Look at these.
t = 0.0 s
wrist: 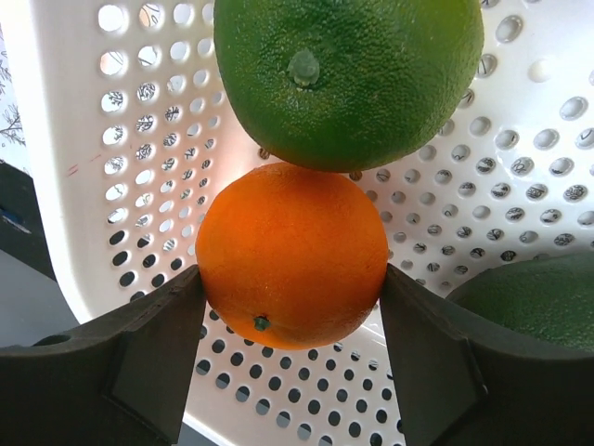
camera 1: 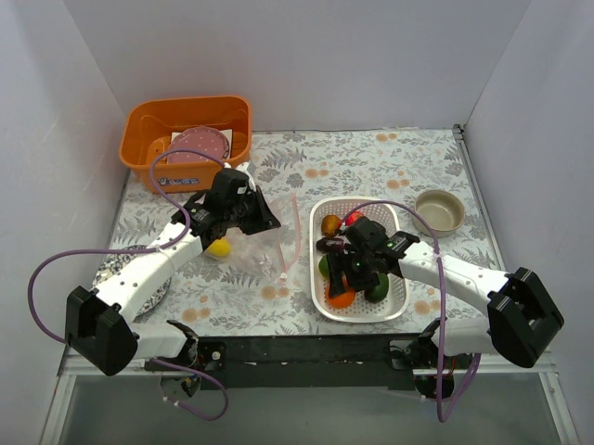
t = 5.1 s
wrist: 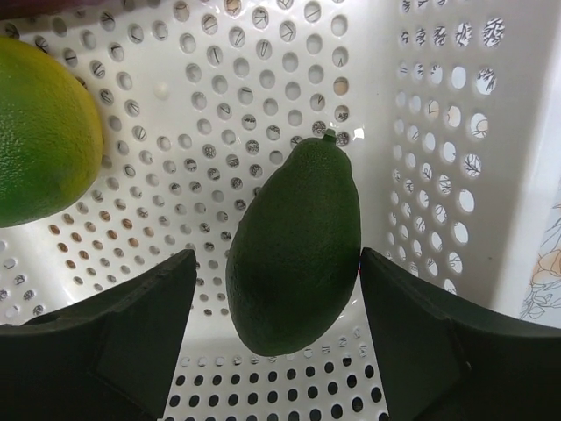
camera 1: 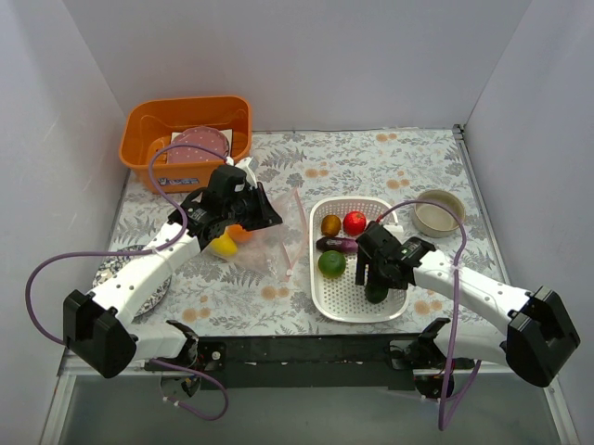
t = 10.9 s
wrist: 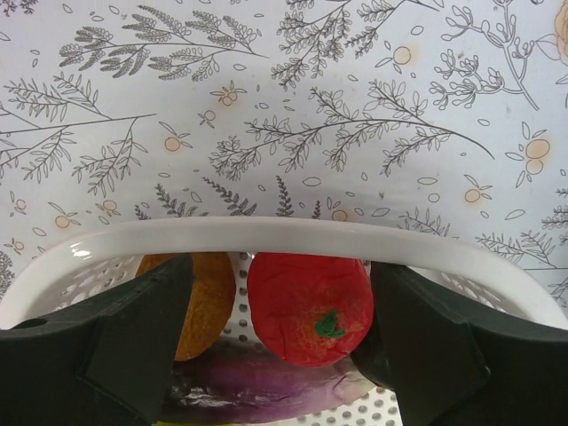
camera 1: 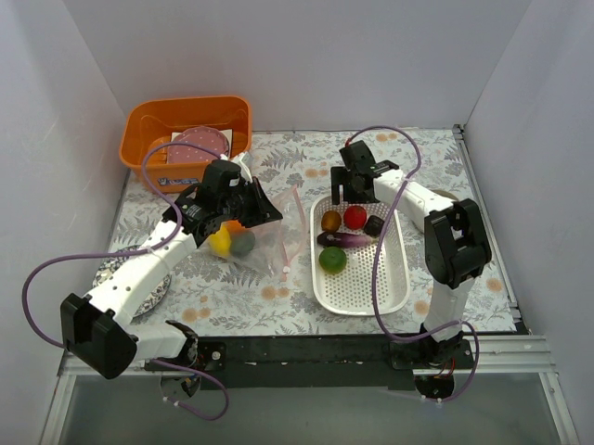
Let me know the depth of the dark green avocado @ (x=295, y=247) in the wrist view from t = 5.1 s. About 0.127 m.
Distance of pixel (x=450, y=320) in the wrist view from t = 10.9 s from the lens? Roughly 0.078 m from the viewpoint.
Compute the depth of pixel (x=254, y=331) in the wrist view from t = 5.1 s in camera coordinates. Somewhere near 0.141 m.
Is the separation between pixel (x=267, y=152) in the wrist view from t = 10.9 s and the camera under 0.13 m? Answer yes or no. no
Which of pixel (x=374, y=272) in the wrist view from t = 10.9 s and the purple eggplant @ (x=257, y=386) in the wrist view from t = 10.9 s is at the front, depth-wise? Pixel (x=374, y=272) in the wrist view from t = 10.9 s is the nearer one.
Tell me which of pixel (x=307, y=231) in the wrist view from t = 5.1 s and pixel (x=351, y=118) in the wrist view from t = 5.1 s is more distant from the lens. Pixel (x=351, y=118) in the wrist view from t = 5.1 s is more distant.
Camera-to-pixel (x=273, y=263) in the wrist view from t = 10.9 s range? 0.161 m from the camera.
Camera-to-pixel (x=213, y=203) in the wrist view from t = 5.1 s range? Depth: 0.180 m.
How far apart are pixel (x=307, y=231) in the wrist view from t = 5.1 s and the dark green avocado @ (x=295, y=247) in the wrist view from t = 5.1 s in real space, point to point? ~0.007 m
